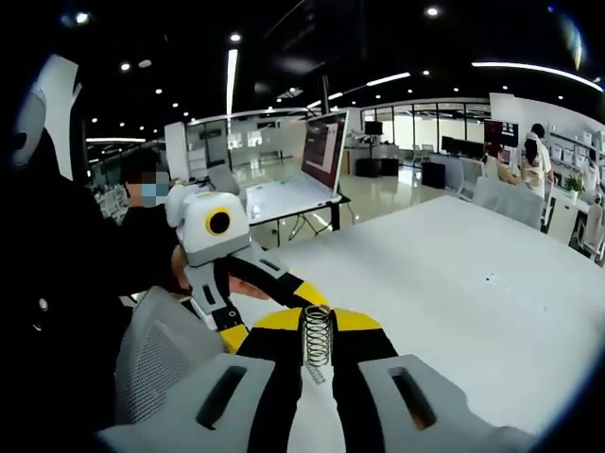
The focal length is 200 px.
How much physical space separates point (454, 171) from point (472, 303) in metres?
4.513

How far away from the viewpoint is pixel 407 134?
4906mm

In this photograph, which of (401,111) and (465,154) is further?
(401,111)

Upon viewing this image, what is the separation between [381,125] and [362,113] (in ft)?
4.682

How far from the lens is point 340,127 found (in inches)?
19.32

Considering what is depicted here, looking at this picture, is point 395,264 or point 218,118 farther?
point 218,118

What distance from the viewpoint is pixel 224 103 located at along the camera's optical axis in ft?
14.415

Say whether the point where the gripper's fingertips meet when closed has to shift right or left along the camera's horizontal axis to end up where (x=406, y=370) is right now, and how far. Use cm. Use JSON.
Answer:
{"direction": "right", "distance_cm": 2.9}

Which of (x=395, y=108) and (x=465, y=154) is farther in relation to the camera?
(x=395, y=108)

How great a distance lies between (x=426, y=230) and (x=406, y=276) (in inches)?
11.42

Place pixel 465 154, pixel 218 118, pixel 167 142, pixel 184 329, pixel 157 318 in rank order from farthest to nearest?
pixel 218 118 > pixel 167 142 > pixel 465 154 > pixel 184 329 > pixel 157 318

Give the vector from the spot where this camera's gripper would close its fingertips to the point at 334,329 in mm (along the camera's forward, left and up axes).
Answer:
(-37, -8, 9)

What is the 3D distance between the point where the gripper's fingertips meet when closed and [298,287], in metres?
0.060

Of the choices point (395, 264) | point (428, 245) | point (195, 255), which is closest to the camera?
point (195, 255)

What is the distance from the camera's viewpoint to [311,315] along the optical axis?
0.114m

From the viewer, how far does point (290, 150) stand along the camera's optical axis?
5342 mm

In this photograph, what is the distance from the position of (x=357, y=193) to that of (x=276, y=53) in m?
2.915

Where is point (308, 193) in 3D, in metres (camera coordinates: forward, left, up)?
(0.611, 0.006, 0.091)

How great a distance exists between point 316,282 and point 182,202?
1.209 feet

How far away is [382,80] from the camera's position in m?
3.511

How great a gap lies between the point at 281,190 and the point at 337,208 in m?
0.237

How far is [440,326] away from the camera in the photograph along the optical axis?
0.952 ft

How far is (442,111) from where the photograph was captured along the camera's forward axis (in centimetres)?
393.1

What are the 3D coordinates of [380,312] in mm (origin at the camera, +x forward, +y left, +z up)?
(357, -140, -179)

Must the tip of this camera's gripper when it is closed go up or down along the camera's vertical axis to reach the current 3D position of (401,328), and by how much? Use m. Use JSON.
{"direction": "down", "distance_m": 0.135}

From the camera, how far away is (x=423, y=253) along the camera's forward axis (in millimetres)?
523

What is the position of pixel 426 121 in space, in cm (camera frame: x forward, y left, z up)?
(437.1, -322.7, 285.1)
